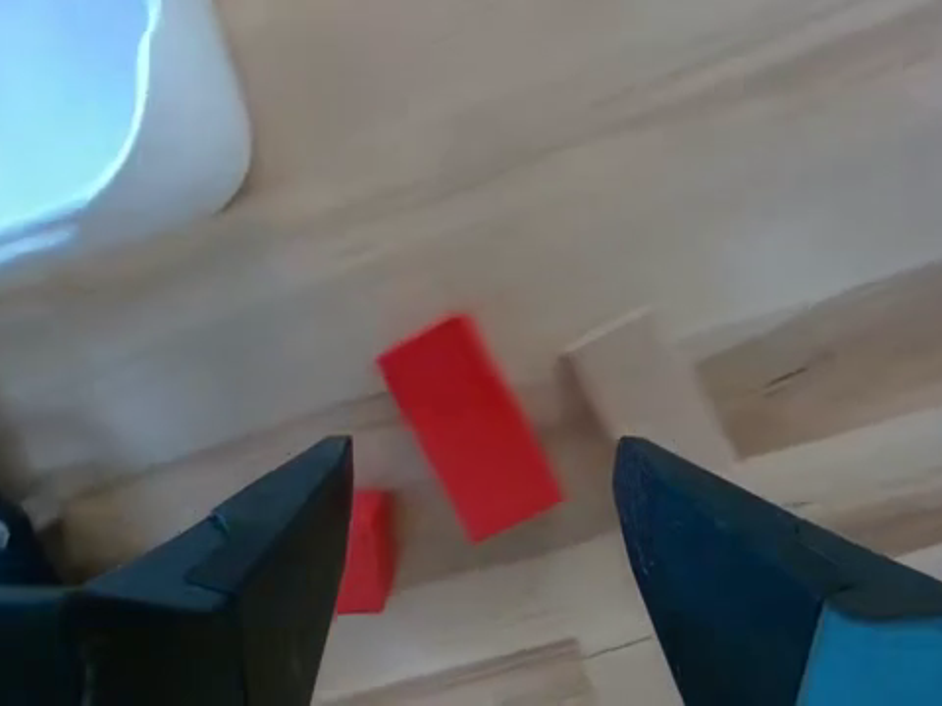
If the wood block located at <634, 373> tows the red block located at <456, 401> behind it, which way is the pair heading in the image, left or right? right
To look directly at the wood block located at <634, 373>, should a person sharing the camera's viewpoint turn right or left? right
